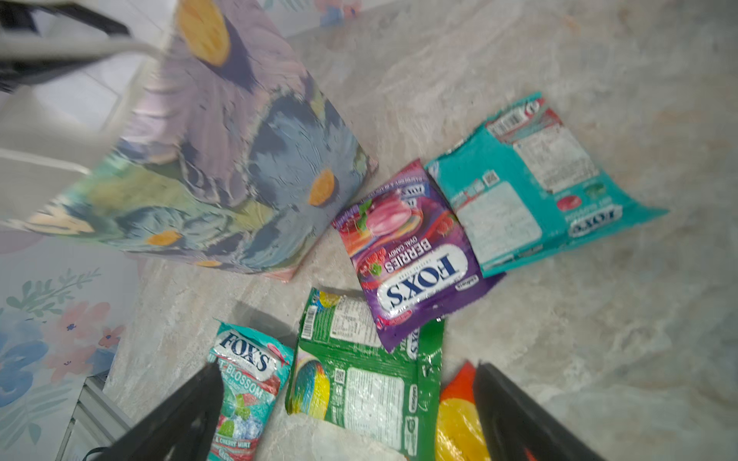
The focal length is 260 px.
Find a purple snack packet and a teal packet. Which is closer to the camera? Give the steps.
Purple snack packet: at (403, 237), depth ≈ 28.5 cm
Teal packet: at (534, 200), depth ≈ 23.7 cm
Compare the depths: 23.7 < 28.5
Closer: teal packet
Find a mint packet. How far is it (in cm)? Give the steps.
Position in the image: (367, 389)
Endpoints: (294, 359), (439, 389)
Size in pixels = √((439 − 294)² + (389 − 359)²) = 148 px
Actual size ≈ 15.9 cm
Depth = focal length × actual size / size in pixels = 260 × 15.9 / 148 = 27.9 cm
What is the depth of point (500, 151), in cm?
26.4
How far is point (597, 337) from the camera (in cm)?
21.6
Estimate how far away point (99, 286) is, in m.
0.54
